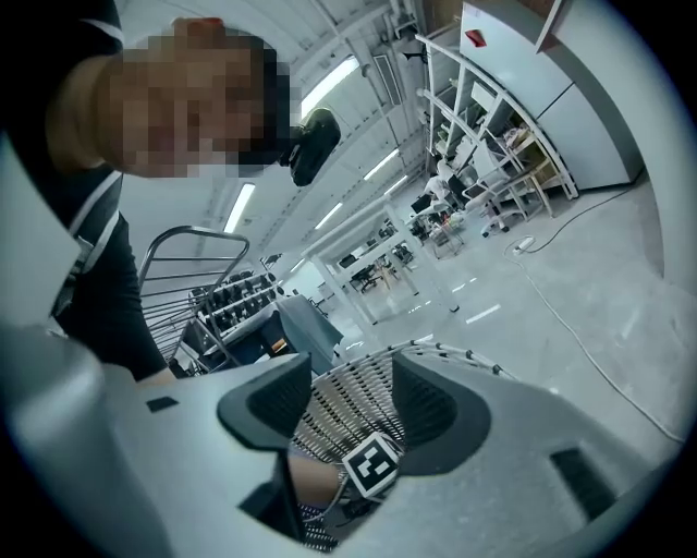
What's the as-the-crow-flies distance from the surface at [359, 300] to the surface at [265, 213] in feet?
The segment joining the surface at [359, 300] and the surface at [265, 213] has a length of 11.1 ft.
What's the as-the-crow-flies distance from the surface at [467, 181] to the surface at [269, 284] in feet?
The segment joining the surface at [467, 181] and the surface at [269, 284] has a length of 16.0 ft.
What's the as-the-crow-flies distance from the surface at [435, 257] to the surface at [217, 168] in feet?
The segment joining the surface at [435, 257] and the surface at [217, 168] has a length of 11.9 ft.
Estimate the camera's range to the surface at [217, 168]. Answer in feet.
The distance from the camera to the surface at [217, 168] comes out to 5.8 ft.
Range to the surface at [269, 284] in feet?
The photo places the surface at [269, 284] at a depth of 13.0 ft.
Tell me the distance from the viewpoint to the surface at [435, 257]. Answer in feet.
The z-distance from the camera to the surface at [435, 257] is 8.0 ft.
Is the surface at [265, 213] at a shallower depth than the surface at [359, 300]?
no
